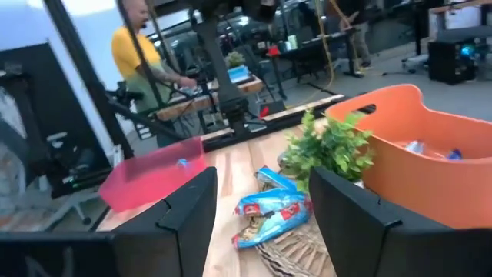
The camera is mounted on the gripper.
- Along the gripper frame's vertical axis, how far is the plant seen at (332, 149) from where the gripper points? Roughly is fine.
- down: 6 centimeters
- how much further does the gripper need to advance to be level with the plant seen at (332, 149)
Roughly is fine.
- 18 centimeters
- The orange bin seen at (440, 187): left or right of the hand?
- right
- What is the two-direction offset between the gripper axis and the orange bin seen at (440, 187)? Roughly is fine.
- right: 19 centimeters, down: 8 centimeters
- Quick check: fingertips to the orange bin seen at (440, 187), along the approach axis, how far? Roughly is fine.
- 13 centimeters
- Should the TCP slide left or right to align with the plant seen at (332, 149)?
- right
